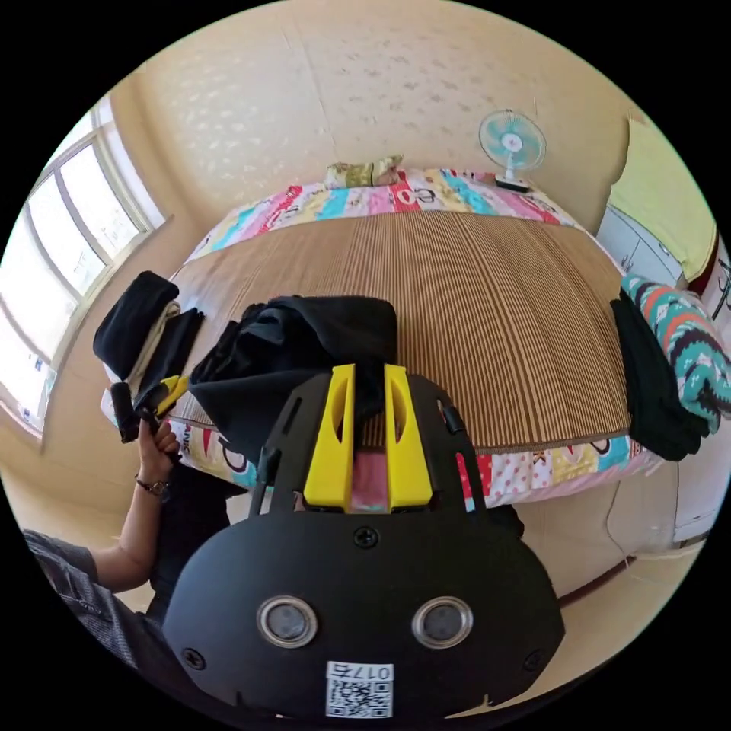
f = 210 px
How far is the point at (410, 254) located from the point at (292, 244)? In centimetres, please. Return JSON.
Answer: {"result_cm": 58.1}
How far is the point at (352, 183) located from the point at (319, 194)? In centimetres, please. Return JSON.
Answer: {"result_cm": 26.4}
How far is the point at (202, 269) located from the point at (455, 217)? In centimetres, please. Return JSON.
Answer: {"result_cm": 147.9}
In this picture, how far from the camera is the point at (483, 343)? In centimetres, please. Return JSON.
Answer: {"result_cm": 47.8}
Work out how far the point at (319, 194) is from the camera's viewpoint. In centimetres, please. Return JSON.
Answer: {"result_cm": 129.0}
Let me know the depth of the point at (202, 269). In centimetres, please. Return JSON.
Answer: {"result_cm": 103.6}
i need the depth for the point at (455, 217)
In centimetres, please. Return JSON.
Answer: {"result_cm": 82.6}
